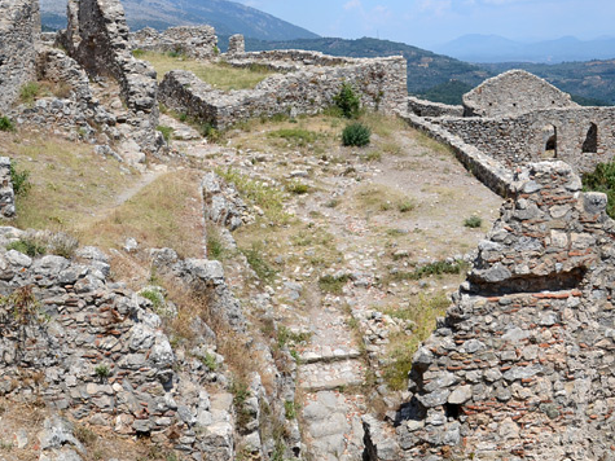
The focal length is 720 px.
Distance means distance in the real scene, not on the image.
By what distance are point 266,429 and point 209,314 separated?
190cm

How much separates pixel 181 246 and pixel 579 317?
6475 mm

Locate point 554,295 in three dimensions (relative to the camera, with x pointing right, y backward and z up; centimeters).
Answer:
(314, -957, -83)

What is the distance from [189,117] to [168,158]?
21.2 feet

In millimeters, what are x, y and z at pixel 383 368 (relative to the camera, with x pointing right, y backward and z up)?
(1305, -12734, -2386)

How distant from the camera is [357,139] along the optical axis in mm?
24463

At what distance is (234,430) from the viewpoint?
926cm

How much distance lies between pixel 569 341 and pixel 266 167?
1336 centimetres

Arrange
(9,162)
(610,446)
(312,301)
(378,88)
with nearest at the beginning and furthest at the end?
(610,446), (9,162), (312,301), (378,88)

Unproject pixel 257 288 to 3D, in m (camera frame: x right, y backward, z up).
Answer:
(-1.03, -14.52, -1.16)

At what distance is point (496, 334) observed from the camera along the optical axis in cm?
949

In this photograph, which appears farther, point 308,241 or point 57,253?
point 308,241

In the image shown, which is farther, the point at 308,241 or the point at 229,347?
the point at 308,241

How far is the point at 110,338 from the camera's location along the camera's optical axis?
26.6ft

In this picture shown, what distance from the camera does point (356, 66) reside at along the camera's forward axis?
27.9m

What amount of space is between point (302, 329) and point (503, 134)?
20.7 meters

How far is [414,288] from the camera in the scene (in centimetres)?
1531

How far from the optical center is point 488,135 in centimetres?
3143

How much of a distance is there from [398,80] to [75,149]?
1581 cm

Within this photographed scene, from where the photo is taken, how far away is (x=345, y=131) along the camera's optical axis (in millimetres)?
24608

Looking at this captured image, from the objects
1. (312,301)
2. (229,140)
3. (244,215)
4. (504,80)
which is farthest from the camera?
(504,80)

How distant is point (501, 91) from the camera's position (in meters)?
37.7
